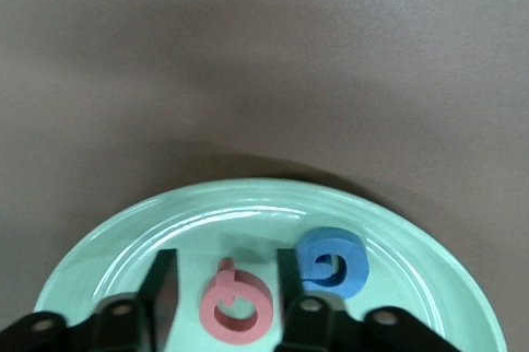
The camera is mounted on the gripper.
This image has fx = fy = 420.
(1) Which direction along the image's vertical axis must the gripper shift to point at the pink letter at pixel [237, 308]?
Solution: Down.
(2) need to line the fingers up with the mint green plate at pixel [426, 265], which way, left or right?
Solution: Right.
(3) Please say whether the blue letter at pixel [331, 260] lies to the right of the robot's hand. Write 1 for yes and 0 for no.
Solution: 1
(4) How far do I need to slide sideways to line up with the pink letter at pixel [237, 308]?
Solution: Right 4mm.
(5) How far does the hand have to reach forward to get level with the blue letter at pixel [331, 260]?
Solution: About 11mm.
(6) Suppose you drive the end effector forward by 50mm. Would you still come up short of the pink letter at pixel [237, 308]? Write 1 for yes and 0 for no.
Solution: 0
